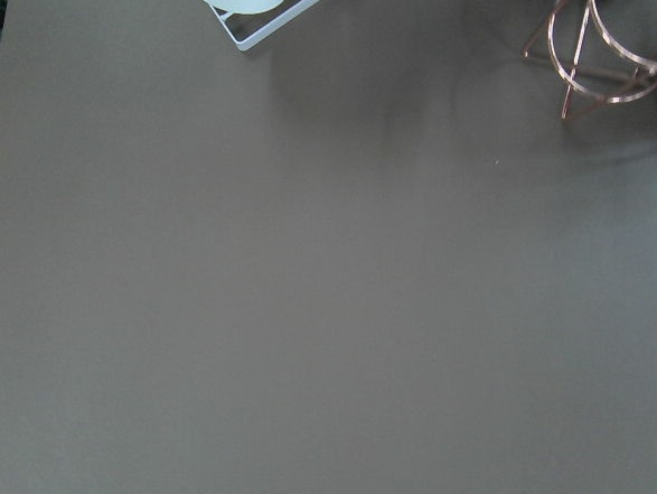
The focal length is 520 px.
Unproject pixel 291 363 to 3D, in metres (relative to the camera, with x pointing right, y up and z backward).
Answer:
(-0.027, -0.087, -0.386)

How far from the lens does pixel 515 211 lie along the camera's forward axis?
38.1cm

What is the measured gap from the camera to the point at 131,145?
1.307 feet

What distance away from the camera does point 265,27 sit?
0.39m

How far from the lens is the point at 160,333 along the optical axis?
392 millimetres

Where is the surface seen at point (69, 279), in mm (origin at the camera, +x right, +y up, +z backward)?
(-199, -25, -398)

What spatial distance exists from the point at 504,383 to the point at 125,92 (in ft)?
1.18

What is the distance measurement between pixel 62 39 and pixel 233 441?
33.7cm

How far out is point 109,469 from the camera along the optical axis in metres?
0.39

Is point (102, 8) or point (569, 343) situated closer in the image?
point (569, 343)

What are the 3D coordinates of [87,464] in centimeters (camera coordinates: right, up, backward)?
(-18.3, -16.5, -39.3)

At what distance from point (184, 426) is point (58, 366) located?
10.7 centimetres

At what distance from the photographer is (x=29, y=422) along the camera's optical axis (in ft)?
1.30

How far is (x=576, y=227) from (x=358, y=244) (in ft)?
0.52

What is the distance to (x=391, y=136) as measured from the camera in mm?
388

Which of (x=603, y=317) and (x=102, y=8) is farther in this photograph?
(x=102, y=8)

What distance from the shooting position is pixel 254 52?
1.297 feet

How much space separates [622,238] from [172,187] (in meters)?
0.33

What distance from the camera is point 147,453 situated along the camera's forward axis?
39.0 centimetres

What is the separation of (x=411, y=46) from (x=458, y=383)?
0.824 feet
